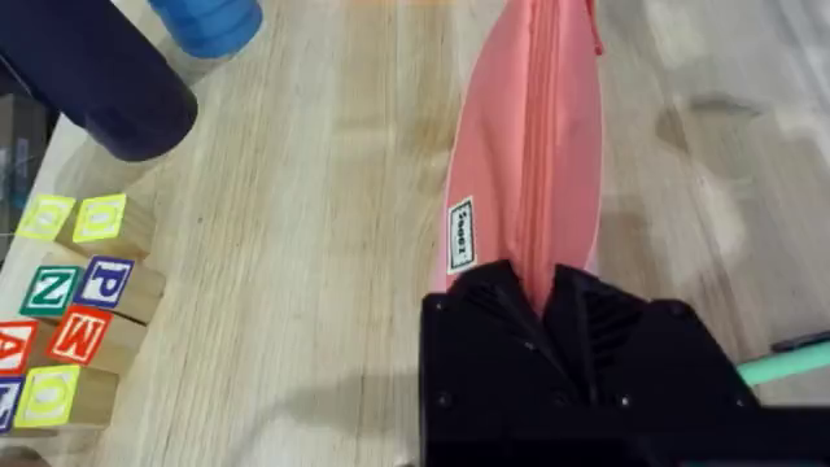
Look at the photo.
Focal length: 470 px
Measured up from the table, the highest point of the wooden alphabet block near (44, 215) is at 31 millimetres.
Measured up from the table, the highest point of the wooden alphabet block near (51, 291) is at 30 millimetres.
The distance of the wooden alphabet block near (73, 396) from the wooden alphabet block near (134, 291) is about 61 millimetres.
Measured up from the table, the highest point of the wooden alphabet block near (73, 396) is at 30 millimetres.
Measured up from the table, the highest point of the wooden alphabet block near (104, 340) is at 30 millimetres.
